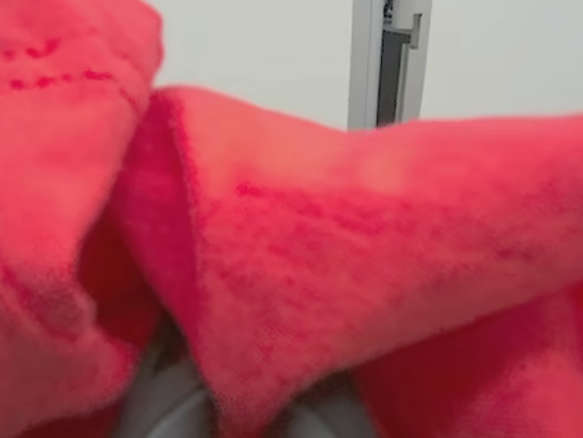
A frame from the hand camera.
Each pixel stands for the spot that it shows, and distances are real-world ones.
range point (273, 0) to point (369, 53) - 11.0 cm
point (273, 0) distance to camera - 65.6 cm
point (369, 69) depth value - 69.8 cm
